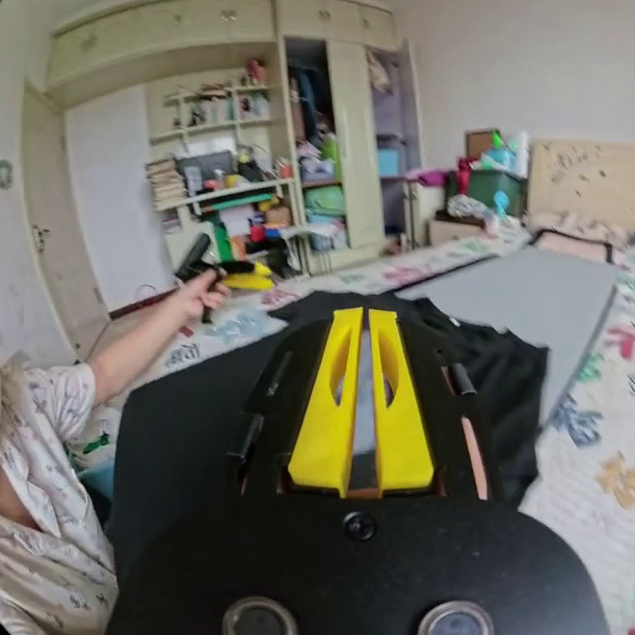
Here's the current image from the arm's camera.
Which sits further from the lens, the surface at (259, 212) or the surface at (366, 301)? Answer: the surface at (259, 212)
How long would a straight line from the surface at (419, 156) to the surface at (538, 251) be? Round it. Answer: 242 cm
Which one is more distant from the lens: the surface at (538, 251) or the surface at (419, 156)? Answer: the surface at (419, 156)
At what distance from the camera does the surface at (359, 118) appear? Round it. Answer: 266 cm
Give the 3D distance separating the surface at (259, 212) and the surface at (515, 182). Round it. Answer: 277 cm
